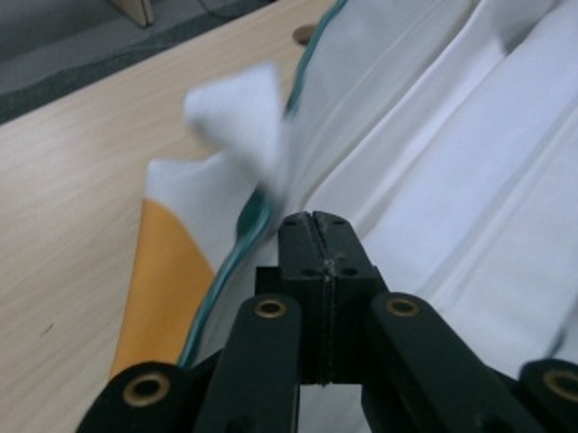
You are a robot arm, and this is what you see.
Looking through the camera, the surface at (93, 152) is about 13.0 in away.
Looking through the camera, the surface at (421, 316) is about 2.7 in away.
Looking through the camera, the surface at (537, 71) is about 6.9 in away.
